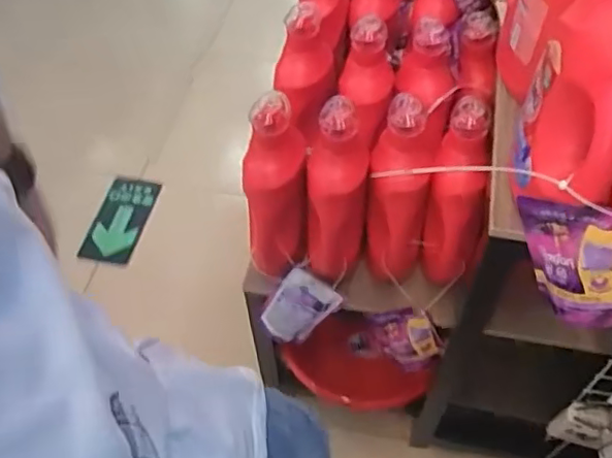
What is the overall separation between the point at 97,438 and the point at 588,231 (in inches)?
19.98

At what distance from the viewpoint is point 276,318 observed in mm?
1069

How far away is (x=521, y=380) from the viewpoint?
4.243 ft

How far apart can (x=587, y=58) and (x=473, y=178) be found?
0.34 m

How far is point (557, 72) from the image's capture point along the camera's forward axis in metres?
0.58

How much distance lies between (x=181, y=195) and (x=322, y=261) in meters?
1.04

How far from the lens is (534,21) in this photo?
2.382 ft

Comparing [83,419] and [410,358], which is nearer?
[83,419]

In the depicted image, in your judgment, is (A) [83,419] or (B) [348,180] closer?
(A) [83,419]

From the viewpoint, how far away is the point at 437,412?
137.2 cm

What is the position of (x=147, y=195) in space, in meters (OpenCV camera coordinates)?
(-0.469, -0.100, 1.847)

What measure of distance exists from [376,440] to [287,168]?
812 millimetres

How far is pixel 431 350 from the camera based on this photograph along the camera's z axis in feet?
3.46

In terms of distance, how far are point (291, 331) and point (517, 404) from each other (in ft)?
1.85

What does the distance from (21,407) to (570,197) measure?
0.52m

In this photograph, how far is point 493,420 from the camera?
133.2cm

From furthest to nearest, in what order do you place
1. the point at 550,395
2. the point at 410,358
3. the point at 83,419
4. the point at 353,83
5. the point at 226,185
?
the point at 226,185 > the point at 550,395 > the point at 410,358 > the point at 353,83 > the point at 83,419

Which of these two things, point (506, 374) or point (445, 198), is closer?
point (445, 198)

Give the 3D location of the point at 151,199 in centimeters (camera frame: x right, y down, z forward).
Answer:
(-45.6, -8.7, 184.0)

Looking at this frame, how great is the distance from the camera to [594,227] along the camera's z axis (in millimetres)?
596

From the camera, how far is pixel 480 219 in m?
0.89

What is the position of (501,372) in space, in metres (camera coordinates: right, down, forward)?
(0.415, 0.306, 1.307)

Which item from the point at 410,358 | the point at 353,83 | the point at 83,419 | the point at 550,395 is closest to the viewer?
the point at 83,419
